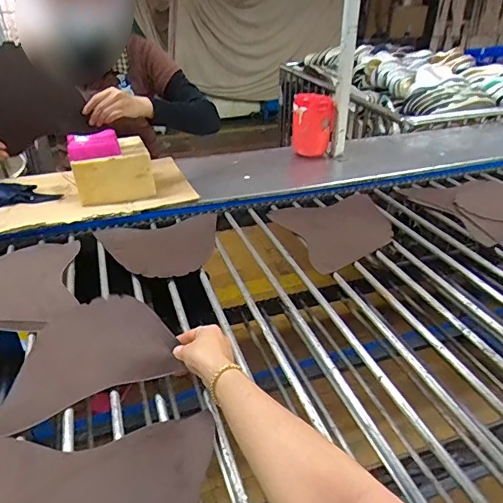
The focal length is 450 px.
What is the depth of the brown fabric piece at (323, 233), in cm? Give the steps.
Edge pixels: (268, 214), (393, 235)
Physical size ≈ 27.6 cm
Size in pixels = √((393 − 268)² + (235 − 214)²) = 127 px
Distance = focal length × physical size ÷ size in pixels = 450 × 27.6 ÷ 127 = 97.8 cm
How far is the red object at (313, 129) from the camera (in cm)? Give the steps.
Edge pixels: (313, 92), (313, 157)
Physical size ≈ 18.8 cm
Size in pixels = 157 − 92 = 65 px
Distance = focal length × physical size ÷ size in pixels = 450 × 18.8 ÷ 65 = 130.2 cm
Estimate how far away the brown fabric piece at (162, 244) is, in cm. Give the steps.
Edge pixels: (95, 237), (216, 219)
Physical size ≈ 24.8 cm
Size in pixels = √((216 − 95)² + (237 − 219)²) = 122 px
Distance = focal length × physical size ÷ size in pixels = 450 × 24.8 ÷ 122 = 91.5 cm
